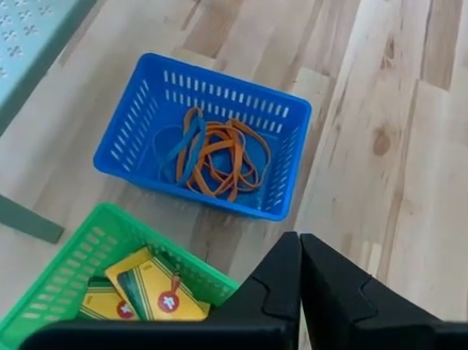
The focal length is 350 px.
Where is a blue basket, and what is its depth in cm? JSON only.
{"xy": [172, 86], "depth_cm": 31.8}
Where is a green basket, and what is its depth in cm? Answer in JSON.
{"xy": [110, 235], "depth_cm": 27.1}
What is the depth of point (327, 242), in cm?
32.8
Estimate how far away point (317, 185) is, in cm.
34.4
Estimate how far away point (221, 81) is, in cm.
30.0
